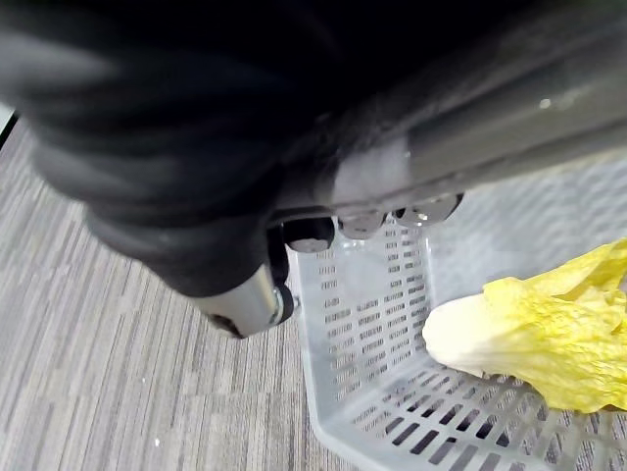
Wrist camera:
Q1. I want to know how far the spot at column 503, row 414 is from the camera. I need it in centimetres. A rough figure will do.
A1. Roughly 24 centimetres

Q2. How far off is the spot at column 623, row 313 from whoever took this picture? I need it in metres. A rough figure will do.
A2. Roughly 0.22 metres

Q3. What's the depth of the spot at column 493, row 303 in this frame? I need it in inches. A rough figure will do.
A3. Roughly 11 inches

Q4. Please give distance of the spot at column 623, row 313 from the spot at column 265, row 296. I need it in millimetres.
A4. Roughly 284 millimetres

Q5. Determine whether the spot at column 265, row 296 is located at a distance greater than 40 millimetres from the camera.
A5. Yes

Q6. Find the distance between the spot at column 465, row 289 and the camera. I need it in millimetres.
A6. Roughly 328 millimetres

